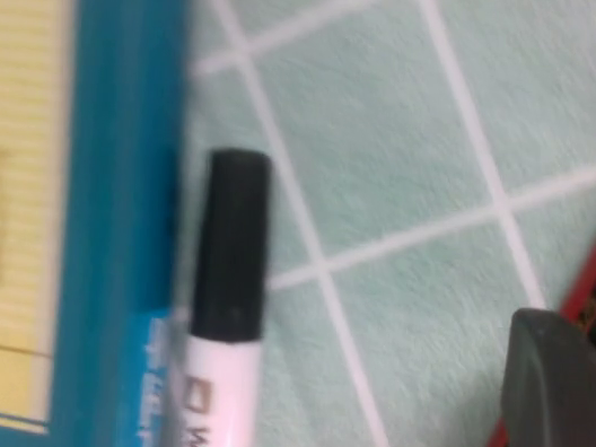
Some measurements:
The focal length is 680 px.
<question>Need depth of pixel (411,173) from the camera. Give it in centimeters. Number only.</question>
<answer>14.3</answer>
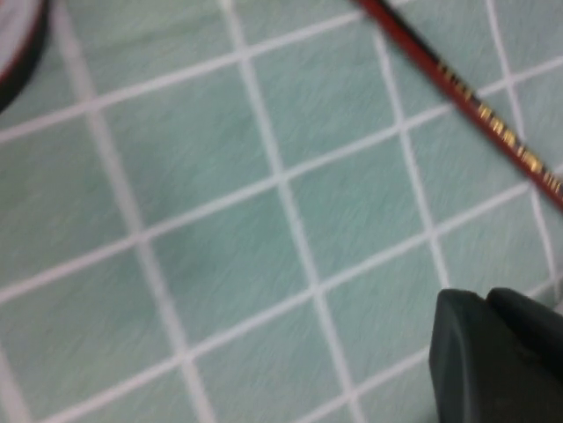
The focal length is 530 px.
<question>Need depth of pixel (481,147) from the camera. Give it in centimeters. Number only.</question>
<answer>20.4</answer>
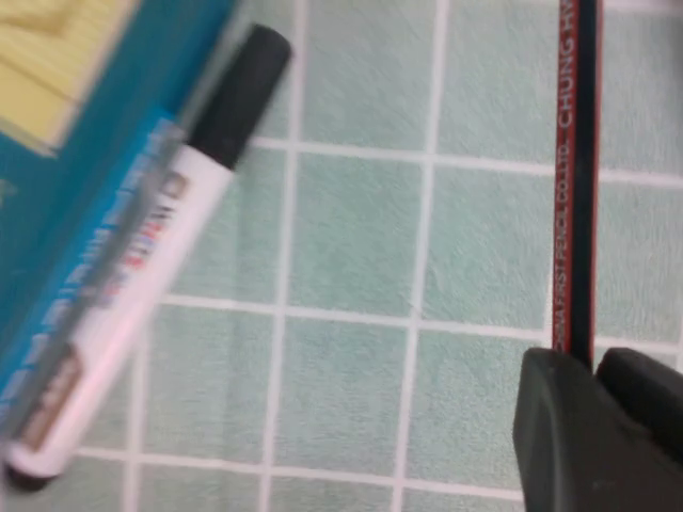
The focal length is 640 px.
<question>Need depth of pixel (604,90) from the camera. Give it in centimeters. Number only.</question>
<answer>18.7</answer>
